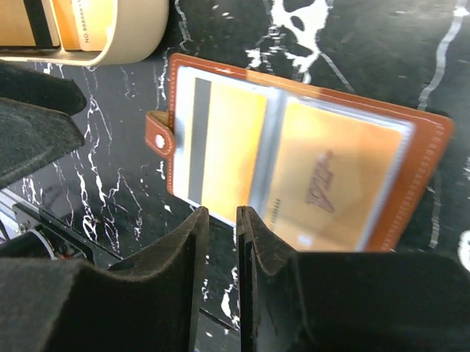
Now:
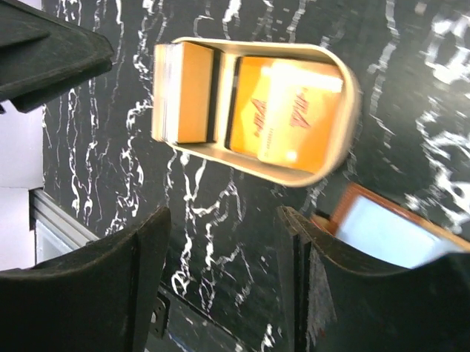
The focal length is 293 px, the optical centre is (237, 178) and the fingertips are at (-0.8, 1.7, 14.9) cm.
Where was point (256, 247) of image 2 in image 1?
[133, 168]
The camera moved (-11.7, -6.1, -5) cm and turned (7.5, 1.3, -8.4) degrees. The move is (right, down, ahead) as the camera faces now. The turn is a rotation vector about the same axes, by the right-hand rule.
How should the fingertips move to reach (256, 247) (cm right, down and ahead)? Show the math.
Match in image 1: (133, 168)
Lens distortion: small
Corrected for the turn = (133, 168) rotated by (-7.5, -1.3, 8.4) degrees = (125, 191)
Shift in x = 125 − 256 = -131 px
Pixels from centre = 125 − 237 = -112 px
Depth = (focal length × move right − pixels from centre × move ahead) / shift = (293 × (-11.7) − (-112) × (-5)) / (-131) = (-3428.1 − 560) / (-131) = -3988.1 / (-131) = 30.4 cm
Right of the camera = (x − centre x) × depth / focal length = (256 − 237) × 30.4 / 293 = 2.0 cm
Down from the camera = (y − centre y) × depth / focal length = (247 − 178) × 30.4 / 293 = 7.2 cm
From the fingertips = (right, down, depth) − fingertips = (2.0, 7.2, 30.4) − (-0.8, 1.7, 14.9) = (2.8, 5.5, 15.5) cm
If I closed now, would that point be between the fingertips? no
